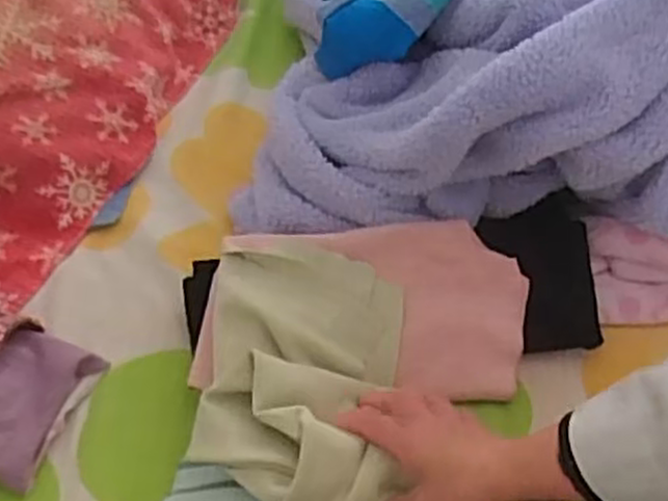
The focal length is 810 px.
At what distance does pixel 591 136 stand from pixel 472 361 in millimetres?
211

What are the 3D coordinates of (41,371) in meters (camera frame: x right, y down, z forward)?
(-0.229, 0.094, 0.665)

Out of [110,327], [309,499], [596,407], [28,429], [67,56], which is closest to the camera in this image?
[596,407]

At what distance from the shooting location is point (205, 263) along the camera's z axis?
73.3 cm

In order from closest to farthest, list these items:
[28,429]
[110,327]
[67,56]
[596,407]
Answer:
[596,407], [28,429], [110,327], [67,56]

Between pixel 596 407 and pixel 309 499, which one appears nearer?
pixel 596 407

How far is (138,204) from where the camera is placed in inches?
31.08

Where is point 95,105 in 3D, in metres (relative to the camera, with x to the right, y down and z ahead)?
(-0.232, -0.142, 0.805)

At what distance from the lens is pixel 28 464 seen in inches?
24.45

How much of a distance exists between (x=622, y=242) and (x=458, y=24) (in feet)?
0.828

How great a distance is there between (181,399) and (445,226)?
10.41 inches

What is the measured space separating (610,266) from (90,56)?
21.76 inches

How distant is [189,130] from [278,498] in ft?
1.418

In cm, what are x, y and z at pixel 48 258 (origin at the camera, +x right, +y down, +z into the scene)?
(-25.2, 0.6, 74.4)

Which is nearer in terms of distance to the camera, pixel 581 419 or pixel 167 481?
pixel 581 419

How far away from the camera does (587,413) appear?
0.481m

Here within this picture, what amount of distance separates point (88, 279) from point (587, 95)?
1.497 feet

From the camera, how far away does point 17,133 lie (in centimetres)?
76.3

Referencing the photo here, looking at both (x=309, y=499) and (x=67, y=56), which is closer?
(x=309, y=499)

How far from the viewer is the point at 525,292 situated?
699 mm

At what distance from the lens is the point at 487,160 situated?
0.678m

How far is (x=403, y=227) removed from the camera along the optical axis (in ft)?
2.309

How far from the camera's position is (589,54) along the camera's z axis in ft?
2.101
